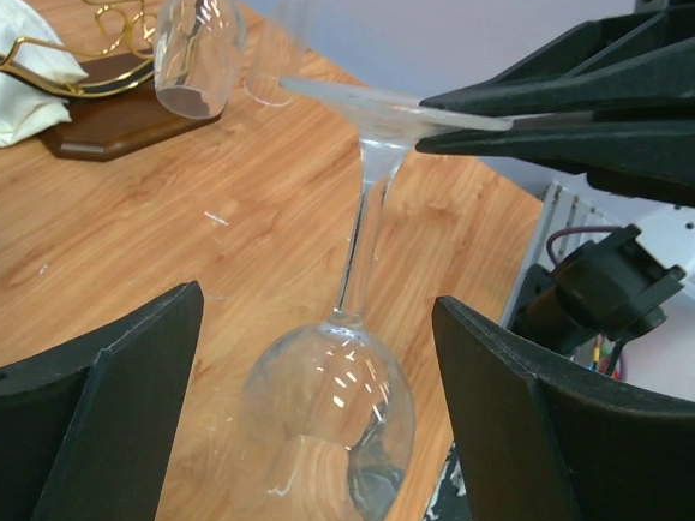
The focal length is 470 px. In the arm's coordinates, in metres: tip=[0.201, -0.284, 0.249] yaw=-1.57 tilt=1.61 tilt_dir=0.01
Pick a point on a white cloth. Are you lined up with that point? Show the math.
White cloth: at (7, 112)
Going straight down, the gripper lands at: (213, 492)
Gap right in the image ≈ -0.247 m
Gap up in the image ≈ 0.286 m
Image right, in the arm's axes = (cos(yaw), sin(yaw)) = (cos(-1.57), sin(-1.57)) = (0.001, -1.000)
Image up, in the arm's axes = (-sin(yaw), cos(yaw)) = (1.000, 0.001)
Move = gap right · image right + gap up · image up = -0.247 · (0.001, -1.000) + 0.286 · (1.000, 0.001) = (0.286, 0.247) m
Goal = tip + move = (0.201, -0.284) + (0.286, 0.247) = (0.487, -0.037) m
Length of the move = √(0.286² + 0.247²) = 0.378 m
Lined up (within 0.02 m)? 0.378 ≥ 0.02, so no
